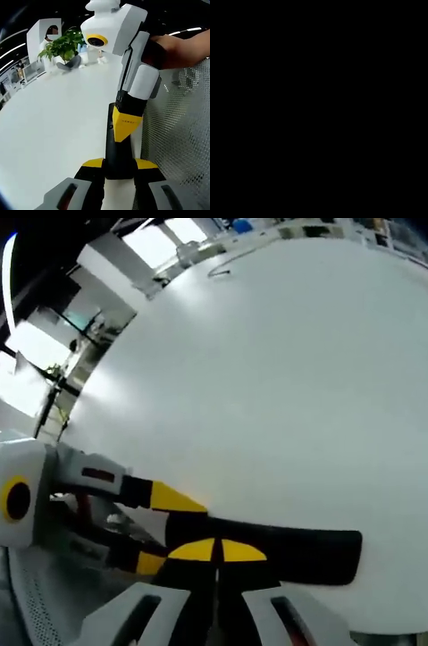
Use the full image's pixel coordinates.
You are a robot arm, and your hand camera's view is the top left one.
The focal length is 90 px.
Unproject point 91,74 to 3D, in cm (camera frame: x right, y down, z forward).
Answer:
(-6.8, -14.2, 41.6)

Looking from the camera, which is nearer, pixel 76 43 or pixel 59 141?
pixel 59 141

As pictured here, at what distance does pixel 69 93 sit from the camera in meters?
0.299

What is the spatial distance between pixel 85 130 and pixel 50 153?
8.5 centimetres

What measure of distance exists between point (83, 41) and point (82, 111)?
56.7 centimetres

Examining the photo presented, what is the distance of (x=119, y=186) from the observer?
0.085 m

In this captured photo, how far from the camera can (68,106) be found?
0.783 ft

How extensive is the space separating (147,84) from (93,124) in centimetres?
13.4

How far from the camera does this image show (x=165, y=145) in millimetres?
119

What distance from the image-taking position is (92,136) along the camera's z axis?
0.156 metres

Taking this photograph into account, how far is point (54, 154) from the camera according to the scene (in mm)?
132

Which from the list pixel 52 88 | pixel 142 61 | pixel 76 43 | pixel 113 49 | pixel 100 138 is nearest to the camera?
pixel 142 61

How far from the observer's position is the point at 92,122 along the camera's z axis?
0.599ft

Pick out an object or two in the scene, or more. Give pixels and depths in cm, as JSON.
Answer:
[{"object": "potted plant", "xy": [63, 43], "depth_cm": 47.7}, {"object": "wide white table", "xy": [50, 127], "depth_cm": 18.8}, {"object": "long black remote control", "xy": [112, 151], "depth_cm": 11.3}]

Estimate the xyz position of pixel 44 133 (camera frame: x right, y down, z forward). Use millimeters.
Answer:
(-143, 61, 174)

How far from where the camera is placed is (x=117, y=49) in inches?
4.24

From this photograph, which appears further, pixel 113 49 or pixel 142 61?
pixel 113 49

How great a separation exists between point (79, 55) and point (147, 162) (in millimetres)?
692
